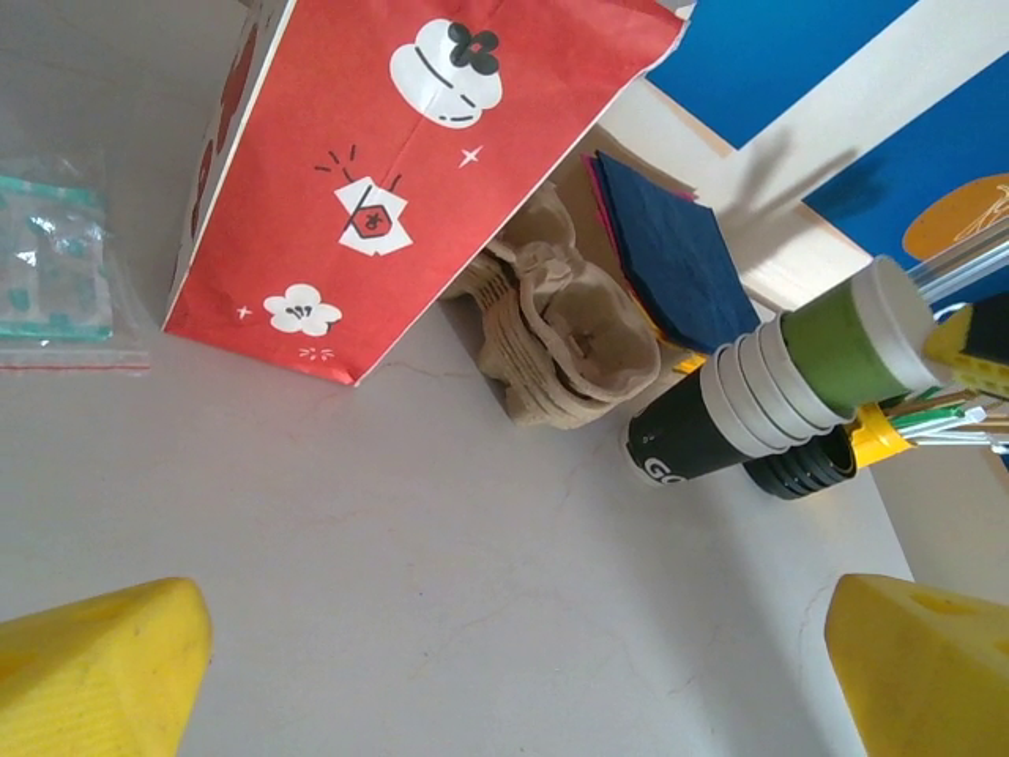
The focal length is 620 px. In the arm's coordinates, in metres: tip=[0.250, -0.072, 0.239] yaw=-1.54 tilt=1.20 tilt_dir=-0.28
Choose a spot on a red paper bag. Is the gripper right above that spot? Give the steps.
Red paper bag: pixel (383, 133)
Going straight down, the gripper lands at: (160, 749)
Offset right in the image ≈ -0.017 m, ignoring height (the point only appears right of the landing spot because of the viewpoint)
Offset up in the image ≈ 0.187 m
Image right, in the arm's axes = (cos(yaw), sin(yaw)) = (cos(-1.54), sin(-1.54)) = (0.031, -1.000)
Image up, in the arm's axes = (-sin(yaw), cos(yaw)) = (1.000, 0.031)
Move = offset right × image right + offset up × image up = -0.017 × (0.031, -1.000) + 0.187 × (1.000, 0.031) = (0.186, 0.023) m
Goal = tip + move = (0.250, -0.072) + (0.186, 0.023) = (0.436, -0.049) m
Length of the move = √(0.186² + 0.023²) = 0.187 m
Lined up (within 0.02 m)? 0.187 ≥ 0.02, so no
